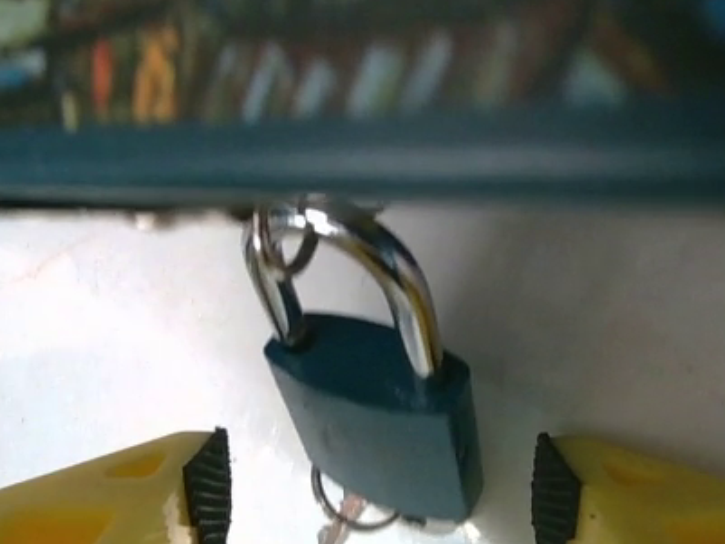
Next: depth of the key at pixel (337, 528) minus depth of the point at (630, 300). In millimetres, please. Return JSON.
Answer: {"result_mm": 28}
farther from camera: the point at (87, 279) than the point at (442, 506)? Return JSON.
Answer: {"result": true}
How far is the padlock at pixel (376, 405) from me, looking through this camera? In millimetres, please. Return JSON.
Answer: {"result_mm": 89}
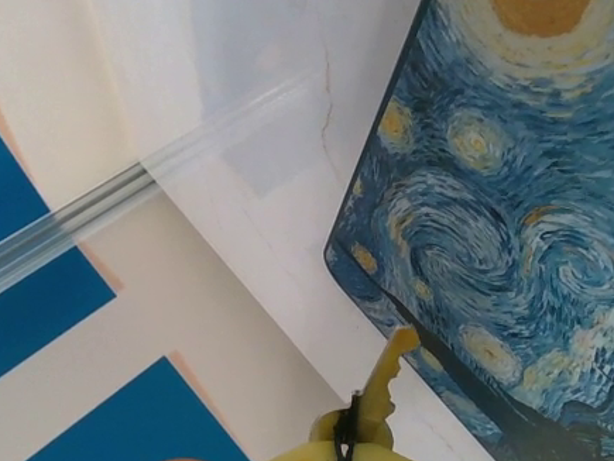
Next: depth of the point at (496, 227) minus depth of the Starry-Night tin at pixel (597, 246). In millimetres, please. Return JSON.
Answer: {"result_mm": 22}
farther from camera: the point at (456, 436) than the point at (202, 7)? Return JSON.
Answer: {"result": true}
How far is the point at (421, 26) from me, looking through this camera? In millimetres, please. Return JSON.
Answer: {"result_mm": 112}
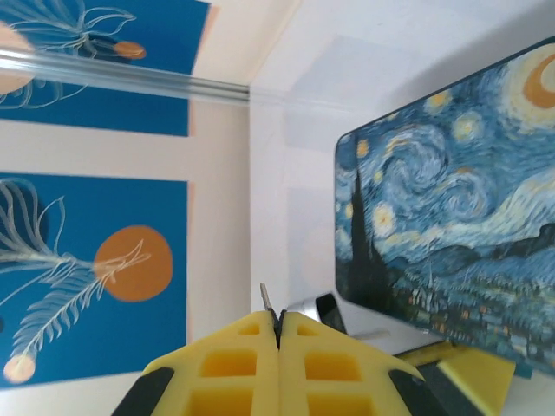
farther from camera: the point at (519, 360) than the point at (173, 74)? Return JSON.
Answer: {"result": false}
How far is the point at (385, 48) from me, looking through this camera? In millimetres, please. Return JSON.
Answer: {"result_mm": 337}
